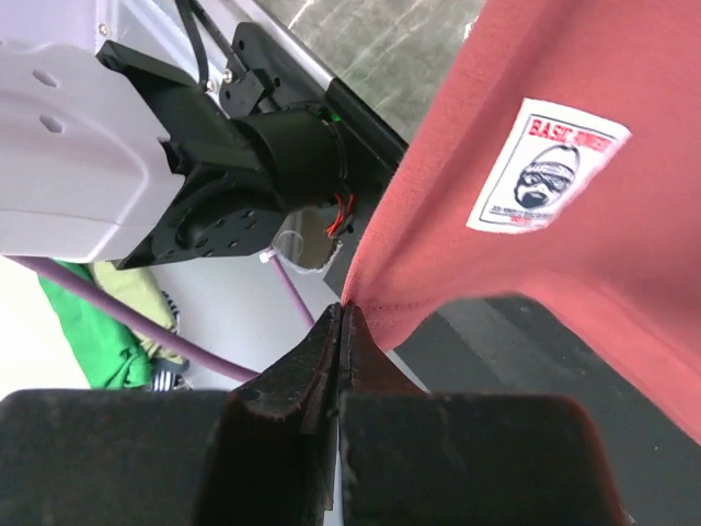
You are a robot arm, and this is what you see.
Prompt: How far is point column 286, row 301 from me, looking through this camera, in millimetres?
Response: Roughly 381 millimetres

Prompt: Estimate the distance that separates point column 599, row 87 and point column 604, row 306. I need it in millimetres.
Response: Roughly 102 millimetres

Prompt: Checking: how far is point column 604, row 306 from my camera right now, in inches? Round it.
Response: Roughly 8 inches

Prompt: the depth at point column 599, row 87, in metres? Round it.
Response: Roughly 0.16 metres

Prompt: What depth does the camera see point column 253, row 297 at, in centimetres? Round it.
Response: Roughly 41 centimetres

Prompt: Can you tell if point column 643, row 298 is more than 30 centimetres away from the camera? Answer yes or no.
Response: No

